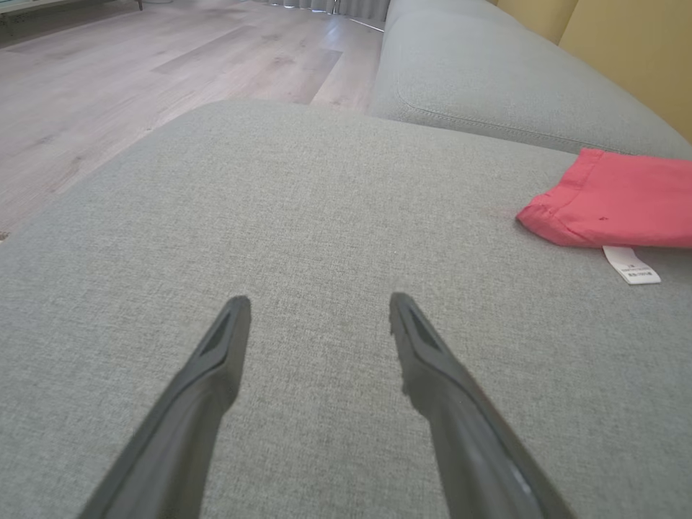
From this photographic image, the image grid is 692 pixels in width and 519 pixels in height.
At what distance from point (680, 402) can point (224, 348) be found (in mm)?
216

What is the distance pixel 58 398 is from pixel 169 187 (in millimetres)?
160

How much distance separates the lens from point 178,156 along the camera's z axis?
288mm

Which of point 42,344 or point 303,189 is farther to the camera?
point 303,189

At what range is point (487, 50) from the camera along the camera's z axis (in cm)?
80.6

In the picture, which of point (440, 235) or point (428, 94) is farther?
point (428, 94)

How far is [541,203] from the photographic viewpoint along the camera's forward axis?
24.4 centimetres

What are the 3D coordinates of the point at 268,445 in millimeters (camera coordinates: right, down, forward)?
(-31, 75, 136)

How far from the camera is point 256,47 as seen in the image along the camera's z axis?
1990 millimetres

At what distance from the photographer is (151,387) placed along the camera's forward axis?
0.471ft

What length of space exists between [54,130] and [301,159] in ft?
3.780

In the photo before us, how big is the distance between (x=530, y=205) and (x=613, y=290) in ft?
0.232

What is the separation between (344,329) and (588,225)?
182 millimetres

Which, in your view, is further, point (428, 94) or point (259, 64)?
point (259, 64)

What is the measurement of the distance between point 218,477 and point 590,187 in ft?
1.055

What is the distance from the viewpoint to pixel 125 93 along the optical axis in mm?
1267

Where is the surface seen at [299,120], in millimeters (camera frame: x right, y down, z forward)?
(-48, -142, 365)

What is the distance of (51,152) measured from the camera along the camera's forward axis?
91.6 cm

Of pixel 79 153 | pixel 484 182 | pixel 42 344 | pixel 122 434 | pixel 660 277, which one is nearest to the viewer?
pixel 122 434

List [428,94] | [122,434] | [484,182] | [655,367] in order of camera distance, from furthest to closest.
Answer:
[428,94] → [484,182] → [655,367] → [122,434]

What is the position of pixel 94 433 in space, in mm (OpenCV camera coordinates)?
(-101, 70, 129)

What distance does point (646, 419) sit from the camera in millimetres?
163

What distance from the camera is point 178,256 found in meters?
0.196
